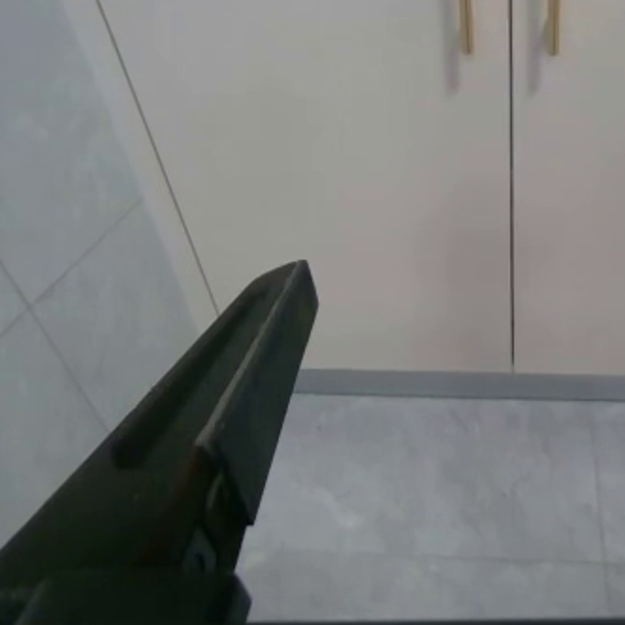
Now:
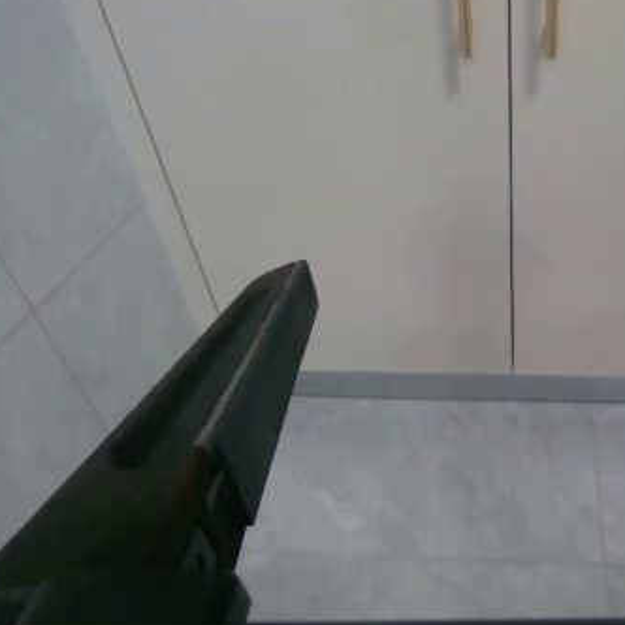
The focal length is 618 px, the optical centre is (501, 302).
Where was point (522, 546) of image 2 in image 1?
[522, 546]
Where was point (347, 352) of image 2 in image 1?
[347, 351]
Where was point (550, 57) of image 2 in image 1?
[552, 53]
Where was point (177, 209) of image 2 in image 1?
[176, 207]
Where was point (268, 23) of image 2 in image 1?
[267, 20]
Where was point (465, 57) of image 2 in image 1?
[466, 53]
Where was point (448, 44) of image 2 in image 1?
[449, 41]
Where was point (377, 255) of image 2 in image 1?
[377, 253]
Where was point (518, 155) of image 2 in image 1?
[519, 153]
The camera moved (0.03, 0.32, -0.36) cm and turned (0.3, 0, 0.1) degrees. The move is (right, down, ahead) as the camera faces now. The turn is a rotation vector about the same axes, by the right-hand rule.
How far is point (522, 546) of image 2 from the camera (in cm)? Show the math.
In image 1: (522, 546)
Lens distortion: small
With the camera's turn undone = (522, 546) rotated by (-0.3, 0, -0.1) degrees = (522, 550)
Disparity in y = 550 - 546 = 4 px, too small to triangulate
Estimated depth: about 85.6 cm
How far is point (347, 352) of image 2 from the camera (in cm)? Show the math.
In image 1: (347, 351)
Lens distortion: small
With the camera's turn undone = (347, 351) rotated by (-0.3, 0, -0.1) degrees = (347, 355)
Disparity in y = 355 - 352 = 3 px, too small to triangulate
Estimated depth: about 89.6 cm
